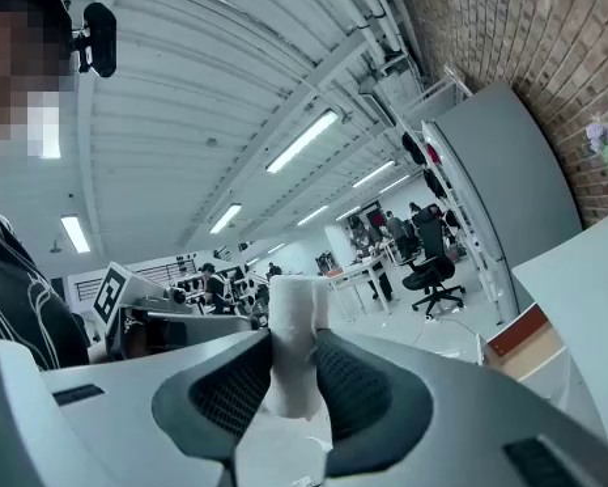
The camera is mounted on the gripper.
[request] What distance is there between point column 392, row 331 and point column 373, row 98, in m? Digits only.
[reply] 2.879
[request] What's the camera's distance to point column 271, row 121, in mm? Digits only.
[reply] 2187
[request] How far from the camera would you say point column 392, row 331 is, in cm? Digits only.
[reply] 212.7
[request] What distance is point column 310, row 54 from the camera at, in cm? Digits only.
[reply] 158.5
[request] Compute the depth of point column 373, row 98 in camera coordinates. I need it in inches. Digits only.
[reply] 83.2
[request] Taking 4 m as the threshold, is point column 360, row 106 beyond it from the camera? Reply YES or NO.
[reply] NO
